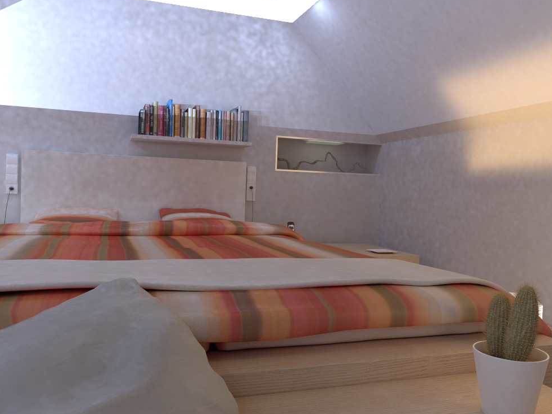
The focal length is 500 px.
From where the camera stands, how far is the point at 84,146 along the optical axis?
378 cm

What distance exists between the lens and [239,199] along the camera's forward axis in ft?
13.4

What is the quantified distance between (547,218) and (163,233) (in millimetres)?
2206

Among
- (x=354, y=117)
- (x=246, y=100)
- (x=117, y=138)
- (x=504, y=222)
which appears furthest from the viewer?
(x=354, y=117)

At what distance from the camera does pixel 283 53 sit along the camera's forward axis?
426 cm

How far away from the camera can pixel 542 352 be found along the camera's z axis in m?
1.03

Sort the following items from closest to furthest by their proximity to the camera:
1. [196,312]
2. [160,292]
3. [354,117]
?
[196,312] < [160,292] < [354,117]

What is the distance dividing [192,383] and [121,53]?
3.46 metres

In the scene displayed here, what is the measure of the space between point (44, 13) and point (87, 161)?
1.11 metres

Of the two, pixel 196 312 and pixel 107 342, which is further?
pixel 196 312

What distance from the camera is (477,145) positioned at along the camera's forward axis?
342 centimetres

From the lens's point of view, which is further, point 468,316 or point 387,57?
point 387,57

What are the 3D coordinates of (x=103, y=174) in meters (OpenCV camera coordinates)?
(-1.28, -0.24, 3.73)

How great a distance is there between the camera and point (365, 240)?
458 centimetres

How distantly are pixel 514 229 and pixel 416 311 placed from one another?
2.09 metres

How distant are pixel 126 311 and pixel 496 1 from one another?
2.50 metres

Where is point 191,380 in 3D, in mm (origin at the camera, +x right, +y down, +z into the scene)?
(-151, 308, 891)

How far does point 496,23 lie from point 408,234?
75.4 inches

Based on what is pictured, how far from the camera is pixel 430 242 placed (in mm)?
3884

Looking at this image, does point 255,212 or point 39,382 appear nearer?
point 39,382

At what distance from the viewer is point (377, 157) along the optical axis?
4.68 m

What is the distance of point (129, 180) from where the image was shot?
12.4ft

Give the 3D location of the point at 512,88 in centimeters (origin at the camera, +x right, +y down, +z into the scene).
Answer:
(139, -69, 293)
